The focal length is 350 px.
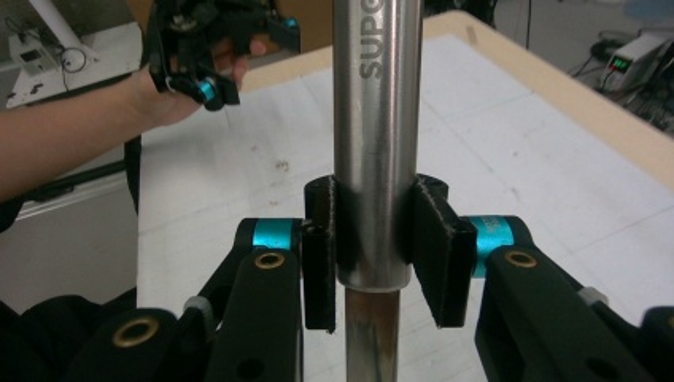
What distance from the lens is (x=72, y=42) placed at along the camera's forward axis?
1903mm

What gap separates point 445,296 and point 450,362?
20.9cm

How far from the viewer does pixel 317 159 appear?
0.41 meters

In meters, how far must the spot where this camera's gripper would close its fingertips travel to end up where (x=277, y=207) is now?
0.27

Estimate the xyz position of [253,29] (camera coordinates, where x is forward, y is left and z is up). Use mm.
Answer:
(342, 82, 161)

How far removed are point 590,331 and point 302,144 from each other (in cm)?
39.8

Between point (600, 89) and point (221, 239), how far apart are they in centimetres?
167.9

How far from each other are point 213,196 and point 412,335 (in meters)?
0.26

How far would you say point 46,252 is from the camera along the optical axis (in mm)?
1269

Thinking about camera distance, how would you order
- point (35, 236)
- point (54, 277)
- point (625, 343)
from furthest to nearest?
point (35, 236) → point (54, 277) → point (625, 343)

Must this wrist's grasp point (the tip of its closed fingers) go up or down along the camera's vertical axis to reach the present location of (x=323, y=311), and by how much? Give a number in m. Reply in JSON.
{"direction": "down", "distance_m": 0.021}

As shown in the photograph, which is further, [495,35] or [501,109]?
[495,35]

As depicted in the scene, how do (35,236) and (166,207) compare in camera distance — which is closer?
(166,207)

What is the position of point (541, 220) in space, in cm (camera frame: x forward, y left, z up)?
(32.2, -19.3, -2.7)

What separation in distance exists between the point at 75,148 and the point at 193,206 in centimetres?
13.6

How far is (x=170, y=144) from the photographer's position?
464 mm

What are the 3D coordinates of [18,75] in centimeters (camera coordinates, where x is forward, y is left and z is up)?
(188.9, 174.9, 63.8)

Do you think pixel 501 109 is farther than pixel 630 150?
Yes

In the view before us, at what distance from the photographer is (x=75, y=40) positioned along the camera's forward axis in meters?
1.91

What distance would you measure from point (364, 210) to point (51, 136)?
40.0 centimetres

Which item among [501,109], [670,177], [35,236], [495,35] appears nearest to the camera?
[670,177]

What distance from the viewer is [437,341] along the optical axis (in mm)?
265

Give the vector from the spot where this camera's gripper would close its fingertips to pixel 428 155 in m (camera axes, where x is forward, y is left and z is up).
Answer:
(0.282, -0.097, 0.050)

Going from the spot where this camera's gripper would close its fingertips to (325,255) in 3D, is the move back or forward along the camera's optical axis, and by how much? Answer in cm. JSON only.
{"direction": "back", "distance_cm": 3.3}

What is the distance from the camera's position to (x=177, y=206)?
1.279ft

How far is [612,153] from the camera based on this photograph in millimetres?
363

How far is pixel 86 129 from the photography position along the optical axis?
14.30 inches
